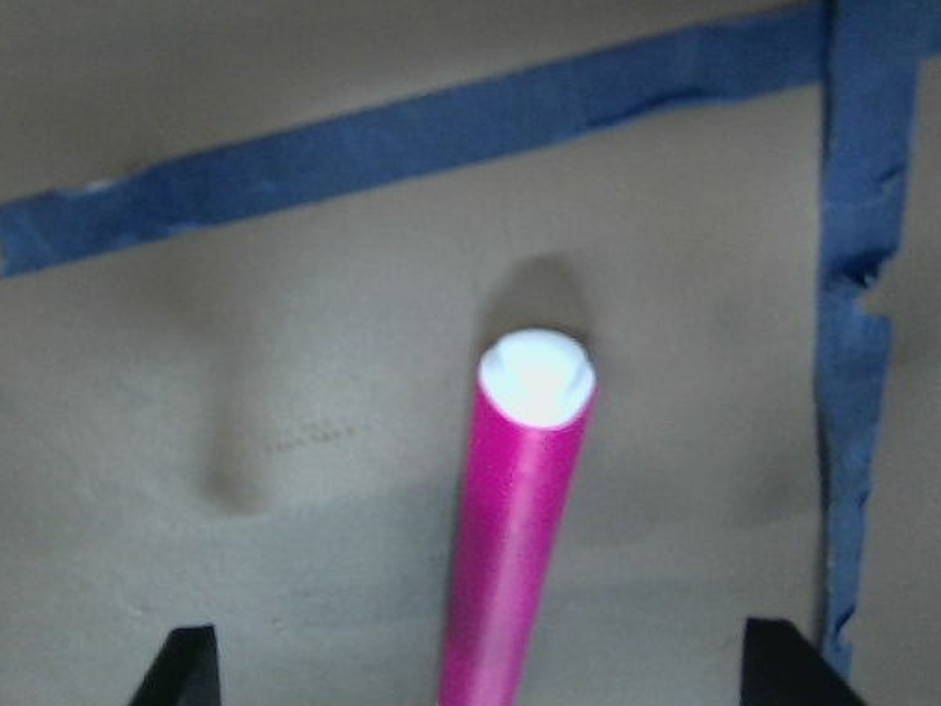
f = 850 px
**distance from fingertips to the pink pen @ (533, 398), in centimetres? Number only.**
7.2

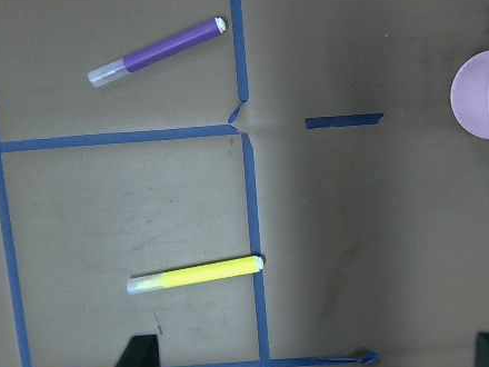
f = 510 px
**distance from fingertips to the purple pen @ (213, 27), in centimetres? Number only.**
35.6

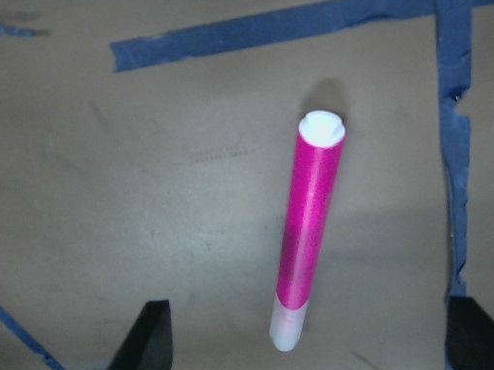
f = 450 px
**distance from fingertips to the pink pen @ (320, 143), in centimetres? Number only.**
6.2

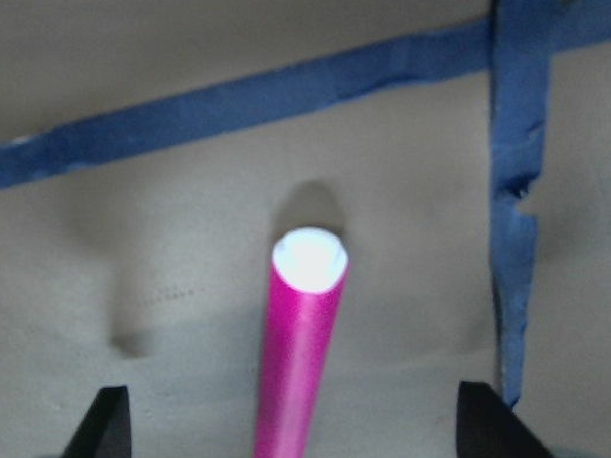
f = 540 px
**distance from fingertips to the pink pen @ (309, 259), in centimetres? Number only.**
7.1

